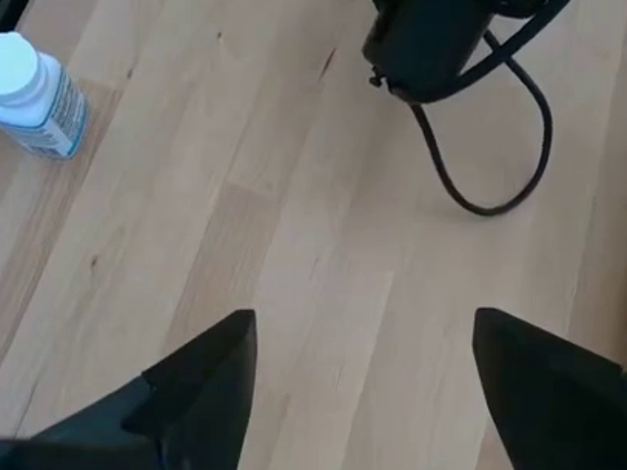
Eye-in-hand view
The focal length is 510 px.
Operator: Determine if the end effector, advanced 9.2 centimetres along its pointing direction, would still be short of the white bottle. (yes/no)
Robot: yes
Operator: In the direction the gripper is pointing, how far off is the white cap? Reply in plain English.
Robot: 21.1 centimetres along the approach axis.
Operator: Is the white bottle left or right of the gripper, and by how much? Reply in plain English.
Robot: Best guess: 18.5 centimetres to the left.
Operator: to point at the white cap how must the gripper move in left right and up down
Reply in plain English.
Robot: About 19.5 centimetres to the left and 5.2 centimetres up.
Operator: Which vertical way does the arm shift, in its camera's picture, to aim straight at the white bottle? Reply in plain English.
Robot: It has to go up to point at the white bottle.
